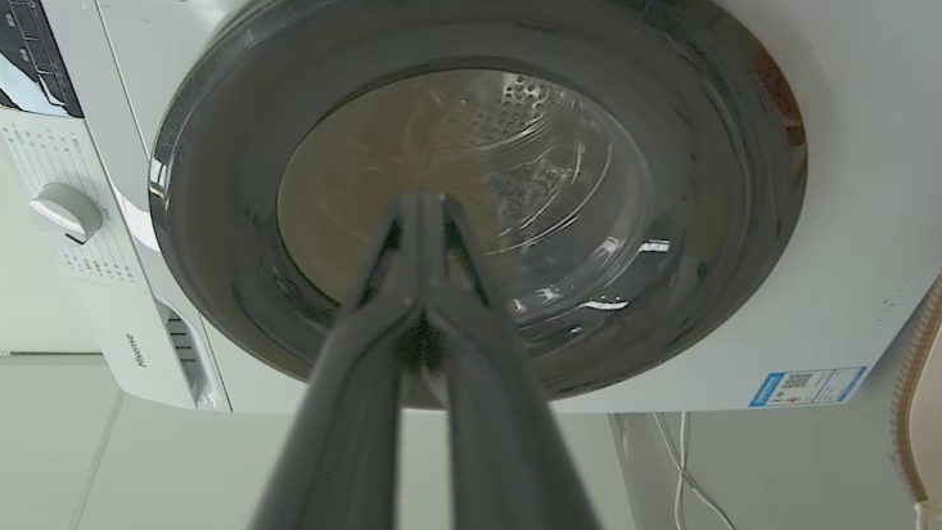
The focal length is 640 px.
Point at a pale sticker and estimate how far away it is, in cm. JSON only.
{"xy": [793, 387], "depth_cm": 69.6}
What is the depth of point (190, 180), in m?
0.45
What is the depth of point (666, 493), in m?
1.34
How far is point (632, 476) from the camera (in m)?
1.35
